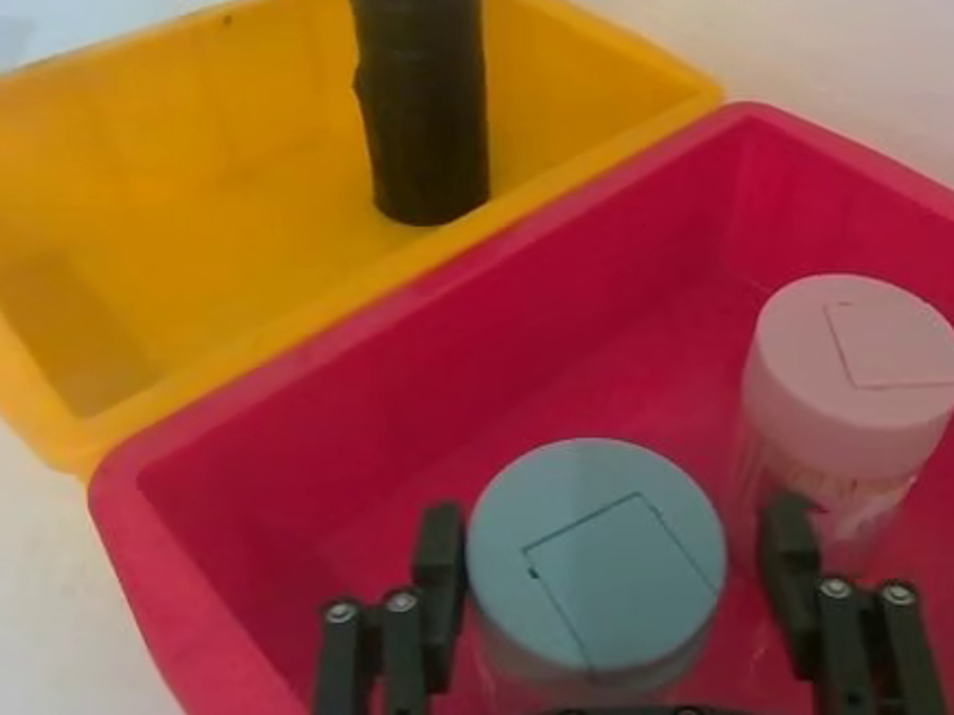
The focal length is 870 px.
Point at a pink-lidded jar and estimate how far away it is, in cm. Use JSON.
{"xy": [849, 368], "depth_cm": 20.2}
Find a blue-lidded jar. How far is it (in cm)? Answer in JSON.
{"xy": [594, 551], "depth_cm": 16.3}
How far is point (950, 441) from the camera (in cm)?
28.6
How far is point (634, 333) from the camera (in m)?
0.316
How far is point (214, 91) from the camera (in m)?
0.348
